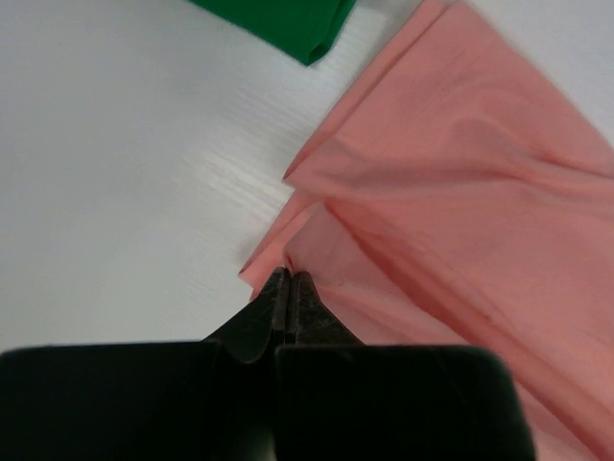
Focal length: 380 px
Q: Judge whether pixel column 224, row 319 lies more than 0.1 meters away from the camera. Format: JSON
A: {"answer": true}
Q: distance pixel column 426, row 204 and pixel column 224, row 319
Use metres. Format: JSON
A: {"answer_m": 0.149}
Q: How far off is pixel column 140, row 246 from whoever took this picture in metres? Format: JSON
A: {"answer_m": 0.241}
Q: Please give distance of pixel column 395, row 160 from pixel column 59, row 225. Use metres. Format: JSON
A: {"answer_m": 0.217}
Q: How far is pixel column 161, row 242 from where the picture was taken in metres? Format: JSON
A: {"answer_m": 0.237}
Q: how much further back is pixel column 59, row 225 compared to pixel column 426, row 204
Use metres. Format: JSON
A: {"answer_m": 0.048}
